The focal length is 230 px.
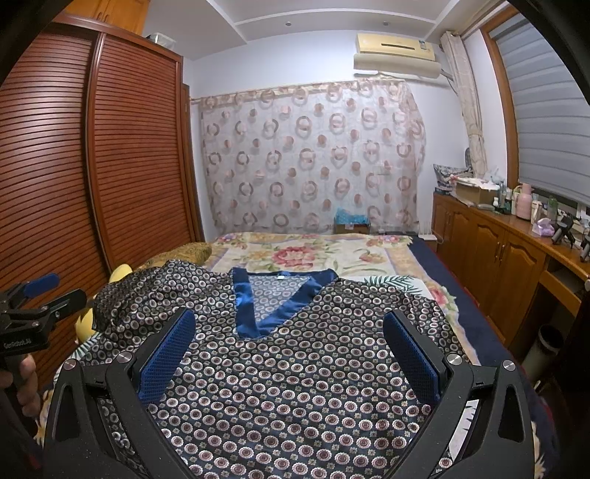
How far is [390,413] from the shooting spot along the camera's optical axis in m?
0.192

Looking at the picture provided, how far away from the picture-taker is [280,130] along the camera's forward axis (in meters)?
2.021

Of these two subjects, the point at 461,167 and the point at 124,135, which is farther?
the point at 461,167

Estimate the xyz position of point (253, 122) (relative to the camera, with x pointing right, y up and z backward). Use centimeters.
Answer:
(-35.8, 121.6, -200.4)

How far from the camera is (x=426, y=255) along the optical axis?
1180 mm

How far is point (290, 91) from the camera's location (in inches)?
74.13

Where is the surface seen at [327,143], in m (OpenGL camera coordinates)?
(0.361, 0.985, -2.031)

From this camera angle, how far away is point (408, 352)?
3.64 inches

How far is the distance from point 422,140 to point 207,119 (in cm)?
219.8

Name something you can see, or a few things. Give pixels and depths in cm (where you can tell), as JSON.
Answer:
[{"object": "blue V-neck band", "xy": [258, 306]}, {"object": "wooden cabinet", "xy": [494, 260]}, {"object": "small bin", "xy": [546, 346]}, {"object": "floral bedspread", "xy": [313, 254], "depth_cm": 133.0}]

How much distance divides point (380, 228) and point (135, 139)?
2201mm

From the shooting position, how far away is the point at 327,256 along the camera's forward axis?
1.293m

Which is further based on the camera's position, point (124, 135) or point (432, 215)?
point (432, 215)

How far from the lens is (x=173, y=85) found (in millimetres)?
1067

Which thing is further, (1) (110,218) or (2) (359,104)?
(2) (359,104)

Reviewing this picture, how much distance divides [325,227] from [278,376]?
2081 mm

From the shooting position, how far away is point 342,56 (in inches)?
67.01

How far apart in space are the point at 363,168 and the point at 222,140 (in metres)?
1.436
